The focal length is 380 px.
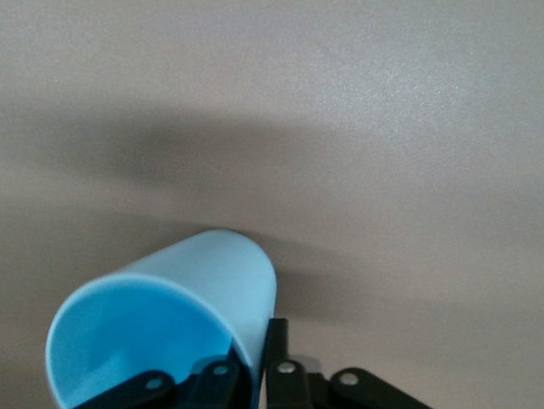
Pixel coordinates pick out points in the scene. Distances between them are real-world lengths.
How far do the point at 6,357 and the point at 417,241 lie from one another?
0.796 ft

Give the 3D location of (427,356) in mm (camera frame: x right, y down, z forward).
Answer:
(89, 87, 211)

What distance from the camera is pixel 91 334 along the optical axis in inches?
5.98

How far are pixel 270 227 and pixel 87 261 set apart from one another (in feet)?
0.332

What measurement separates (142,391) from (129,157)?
0.120 metres

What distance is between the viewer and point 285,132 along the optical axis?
18.5 centimetres

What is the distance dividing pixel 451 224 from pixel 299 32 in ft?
0.404

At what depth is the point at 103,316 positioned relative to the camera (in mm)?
158

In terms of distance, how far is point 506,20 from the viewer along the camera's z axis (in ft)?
0.550

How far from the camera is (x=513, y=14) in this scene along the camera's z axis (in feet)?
0.547

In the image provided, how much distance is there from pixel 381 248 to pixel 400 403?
0.350ft

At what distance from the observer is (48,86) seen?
0.610ft

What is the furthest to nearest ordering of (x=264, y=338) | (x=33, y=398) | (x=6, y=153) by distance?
(x=33, y=398), (x=6, y=153), (x=264, y=338)

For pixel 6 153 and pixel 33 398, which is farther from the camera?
pixel 33 398

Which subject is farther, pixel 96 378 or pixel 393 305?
pixel 393 305

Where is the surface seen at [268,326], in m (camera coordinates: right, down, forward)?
(-0.001, 0.050, 0.153)

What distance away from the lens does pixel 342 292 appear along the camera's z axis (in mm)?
204

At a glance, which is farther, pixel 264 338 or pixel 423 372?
pixel 423 372

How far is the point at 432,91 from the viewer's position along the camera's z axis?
6.96 inches

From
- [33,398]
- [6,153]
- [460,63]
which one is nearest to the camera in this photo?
[460,63]

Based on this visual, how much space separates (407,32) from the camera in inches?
6.74

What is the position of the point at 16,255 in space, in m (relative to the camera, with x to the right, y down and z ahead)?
(-0.139, 0.027, 0.208)

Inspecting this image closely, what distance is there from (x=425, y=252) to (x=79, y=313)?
163 mm
